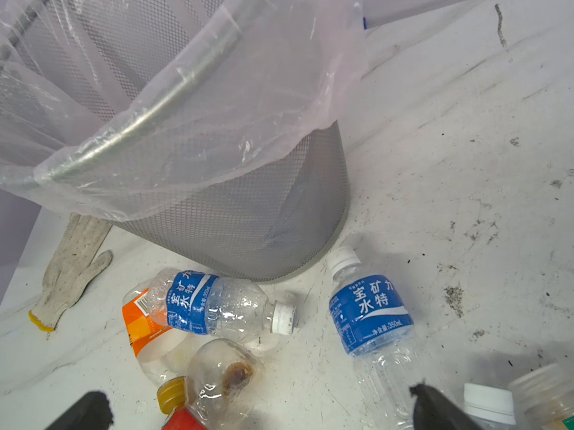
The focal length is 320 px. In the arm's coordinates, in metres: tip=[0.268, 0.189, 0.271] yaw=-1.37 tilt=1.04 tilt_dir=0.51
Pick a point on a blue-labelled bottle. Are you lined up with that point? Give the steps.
Blue-labelled bottle: pixel (373, 322)
Spot straight below the gripper: (377, 407)
Error right in the picture ≈ 0.015 m
Error up in the picture ≈ 0.059 m
Picture right, in the arm's axes = (cos(yaw), sin(yaw)) = (cos(-1.37), sin(-1.37)) = (0.199, -0.980)
Picture up, in the arm's axes = (-sin(yaw), cos(yaw)) = (0.980, 0.199)
Move = error right × picture right + error up × picture up = 0.015 × (0.199, -0.980) + 0.059 × (0.980, 0.199) = (0.061, -0.003) m
Goal = tip + move = (0.268, 0.189) + (0.061, -0.003) = (0.329, 0.186) m
Distance to move = √(0.061² + (-0.003)²) = 0.061 m
Lined up (within 0.02 m)? 0.061 ≥ 0.02, so no
